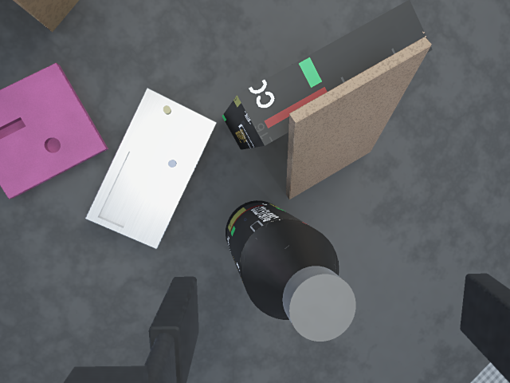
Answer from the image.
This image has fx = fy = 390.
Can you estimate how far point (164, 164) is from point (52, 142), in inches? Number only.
3.5
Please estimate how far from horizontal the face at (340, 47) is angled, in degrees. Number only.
0
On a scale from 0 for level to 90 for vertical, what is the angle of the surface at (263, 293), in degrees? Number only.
67
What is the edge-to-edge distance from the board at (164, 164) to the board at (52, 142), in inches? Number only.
0.3
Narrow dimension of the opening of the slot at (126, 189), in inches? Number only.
0.8
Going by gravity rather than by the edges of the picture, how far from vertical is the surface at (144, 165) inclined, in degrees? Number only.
90
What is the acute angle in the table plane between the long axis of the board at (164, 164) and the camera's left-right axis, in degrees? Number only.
64
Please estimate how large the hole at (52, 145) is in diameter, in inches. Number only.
0.5
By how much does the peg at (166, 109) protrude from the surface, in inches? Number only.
0.4
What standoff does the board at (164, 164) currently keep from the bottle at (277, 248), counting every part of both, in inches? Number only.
1.7
